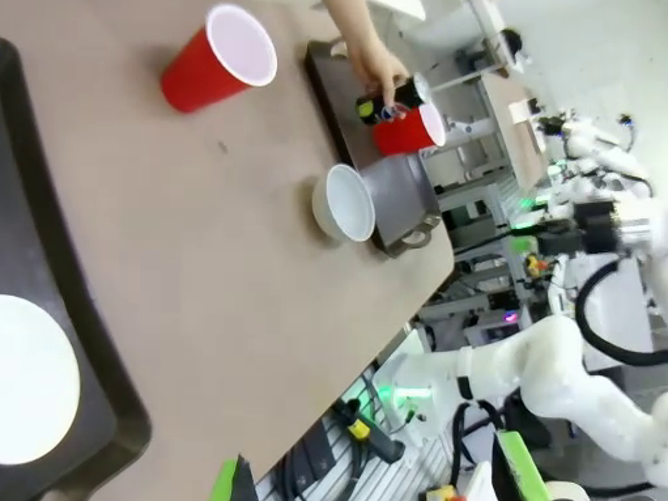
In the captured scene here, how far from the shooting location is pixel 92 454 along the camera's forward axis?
1.149 ft

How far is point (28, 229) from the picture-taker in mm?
349

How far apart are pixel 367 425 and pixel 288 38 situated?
76.2cm

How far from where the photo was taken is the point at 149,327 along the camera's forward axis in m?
0.45

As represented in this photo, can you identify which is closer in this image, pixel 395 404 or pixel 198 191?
pixel 198 191

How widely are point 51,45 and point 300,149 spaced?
17.00 inches

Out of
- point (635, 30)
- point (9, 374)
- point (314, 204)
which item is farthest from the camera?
point (635, 30)

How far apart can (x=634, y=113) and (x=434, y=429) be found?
3.54 meters

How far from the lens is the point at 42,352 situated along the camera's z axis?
31.1 cm

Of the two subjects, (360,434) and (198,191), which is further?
(360,434)

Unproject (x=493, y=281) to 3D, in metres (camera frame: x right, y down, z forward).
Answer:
(1.027, 0.194, 2.932)

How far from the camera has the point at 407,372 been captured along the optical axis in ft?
3.50

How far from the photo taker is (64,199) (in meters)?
0.39

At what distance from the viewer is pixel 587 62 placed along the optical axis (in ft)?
10.97

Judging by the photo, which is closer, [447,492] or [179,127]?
[179,127]

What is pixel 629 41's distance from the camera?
10.249ft

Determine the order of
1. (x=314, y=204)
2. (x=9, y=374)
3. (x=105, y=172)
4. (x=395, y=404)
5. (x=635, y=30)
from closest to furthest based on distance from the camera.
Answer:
(x=9, y=374), (x=105, y=172), (x=314, y=204), (x=395, y=404), (x=635, y=30)

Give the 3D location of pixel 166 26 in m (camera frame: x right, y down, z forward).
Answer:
(-0.223, -0.302, 0.561)

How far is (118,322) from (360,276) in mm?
486

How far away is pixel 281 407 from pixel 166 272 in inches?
9.14

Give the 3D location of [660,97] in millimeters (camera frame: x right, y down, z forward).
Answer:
(2679, -1311, 3122)

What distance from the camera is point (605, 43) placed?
10.582 feet

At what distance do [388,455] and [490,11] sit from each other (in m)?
3.12
